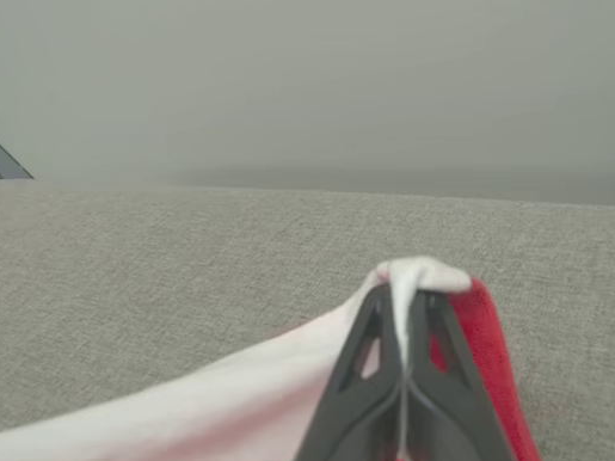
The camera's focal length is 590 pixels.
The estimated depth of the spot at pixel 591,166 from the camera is 48.3 cm.
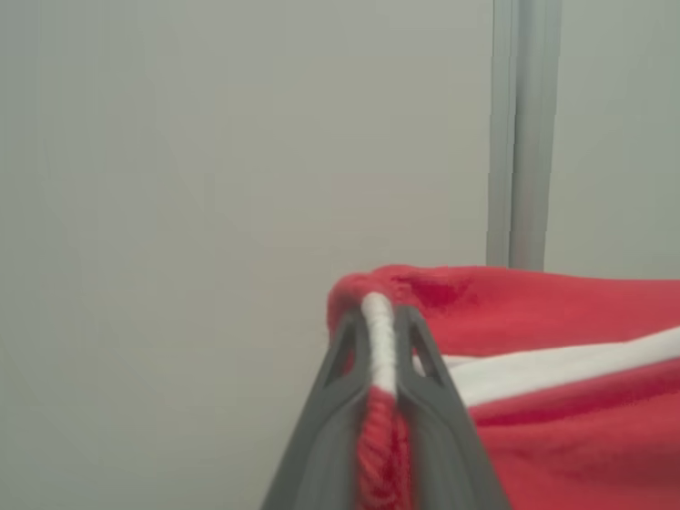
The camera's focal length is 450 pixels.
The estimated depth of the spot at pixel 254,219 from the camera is 36.0 cm.
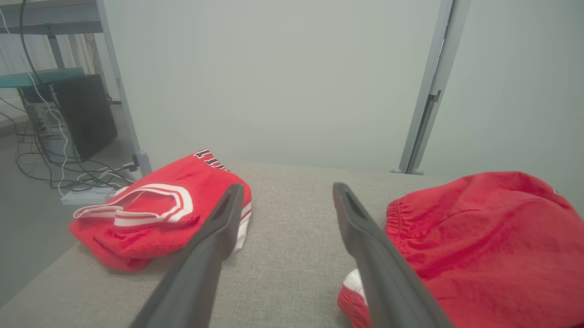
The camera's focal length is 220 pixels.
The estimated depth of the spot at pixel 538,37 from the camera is 56.9 cm.
